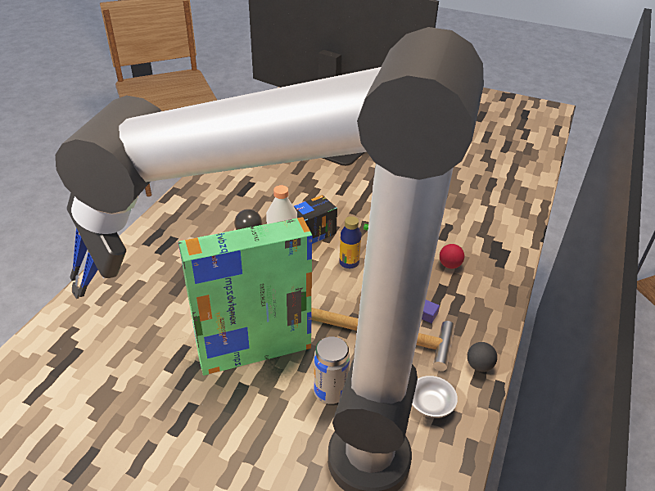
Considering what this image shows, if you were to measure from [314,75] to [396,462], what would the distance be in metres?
1.090

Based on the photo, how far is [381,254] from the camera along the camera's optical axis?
698 millimetres

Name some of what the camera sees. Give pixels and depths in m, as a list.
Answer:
- box (250,293): 1.075 m
- ball (451,256): 1.378 m
- jar (330,369): 1.061 m

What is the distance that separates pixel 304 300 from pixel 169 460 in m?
0.357

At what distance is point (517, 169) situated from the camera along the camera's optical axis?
1.732m

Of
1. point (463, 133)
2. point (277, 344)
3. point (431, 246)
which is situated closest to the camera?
point (463, 133)

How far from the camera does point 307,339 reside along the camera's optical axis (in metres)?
1.207

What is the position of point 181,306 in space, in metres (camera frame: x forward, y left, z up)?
(1.307, 0.309, -0.129)

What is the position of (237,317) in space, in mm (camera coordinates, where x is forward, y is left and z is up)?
(1104, 160, -129)

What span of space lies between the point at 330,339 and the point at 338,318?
17.4 centimetres

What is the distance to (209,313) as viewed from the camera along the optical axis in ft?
3.519

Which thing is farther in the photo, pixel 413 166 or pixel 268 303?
pixel 268 303

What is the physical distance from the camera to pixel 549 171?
1729 millimetres

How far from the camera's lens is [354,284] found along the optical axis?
1.370 metres

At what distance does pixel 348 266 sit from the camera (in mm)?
1404

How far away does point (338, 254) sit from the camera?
144.5 centimetres

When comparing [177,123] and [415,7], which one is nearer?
[177,123]

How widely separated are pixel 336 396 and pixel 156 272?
1.729ft
